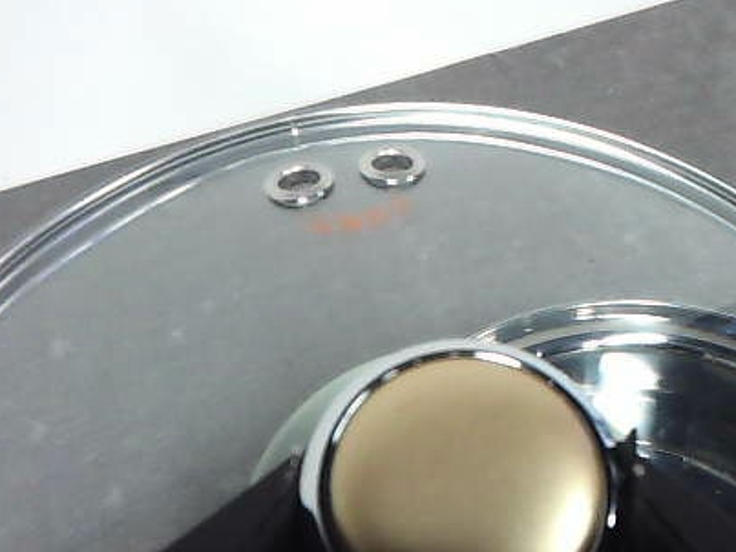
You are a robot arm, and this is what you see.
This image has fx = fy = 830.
Tell which is farther away: the spot at (473, 551) or the spot at (362, 357).
(a) the spot at (473, 551)
(b) the spot at (362, 357)
b
the camera and the spot at (276, 211) less than 30 cm apart?
(a) No
(b) Yes
b
Which has the larger depth value, the spot at (718, 150) or the spot at (433, 300)?
(a) the spot at (718, 150)
(b) the spot at (433, 300)
a
Camera distance of the spot at (338, 167)?
(a) 20.6 cm
(b) 43.7 cm
a
